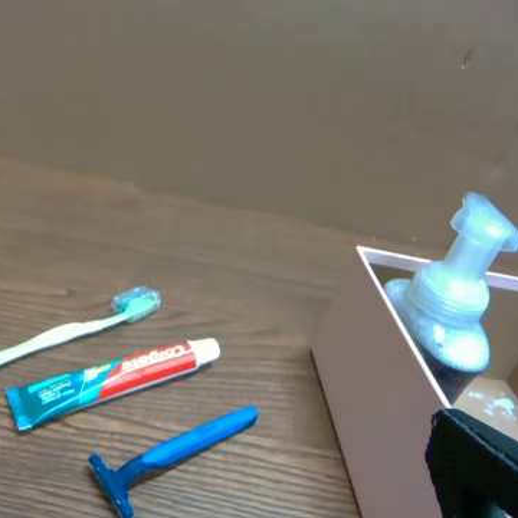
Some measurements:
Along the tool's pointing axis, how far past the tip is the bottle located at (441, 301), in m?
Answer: 0.159
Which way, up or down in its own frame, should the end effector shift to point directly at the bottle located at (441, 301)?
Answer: down
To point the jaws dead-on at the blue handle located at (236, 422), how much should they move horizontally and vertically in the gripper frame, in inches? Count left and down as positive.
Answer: -0.8, 6.0
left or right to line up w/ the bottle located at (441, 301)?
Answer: right
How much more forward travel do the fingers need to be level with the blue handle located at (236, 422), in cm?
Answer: 15.2
